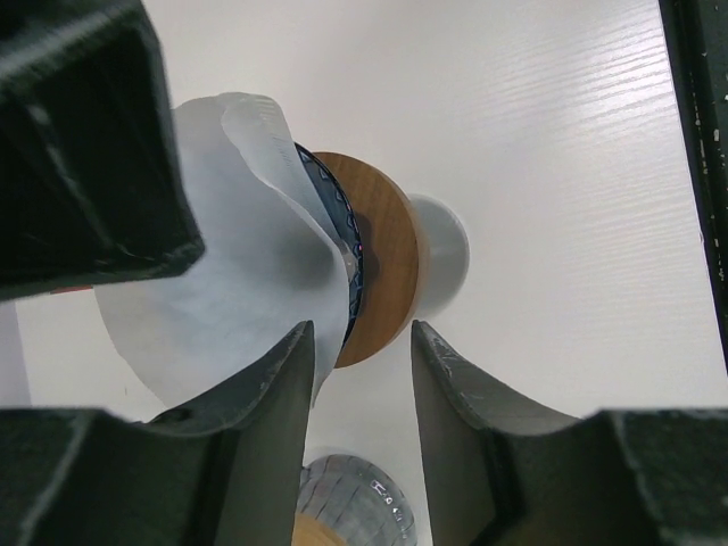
Distance (pixel (420, 372), the dripper @ (387, 262)):
8 cm
range to the dripper @ (387, 262):
19 cm
pixel (420, 372) observed depth:
12 cm
distance to pixel (321, 486) minus distance to pixel (271, 471):
24 cm
farther-by pixel (680, 371) vs pixel (10, 189):
19 cm
pixel (0, 156) or pixel (378, 100) farther away:
pixel (378, 100)
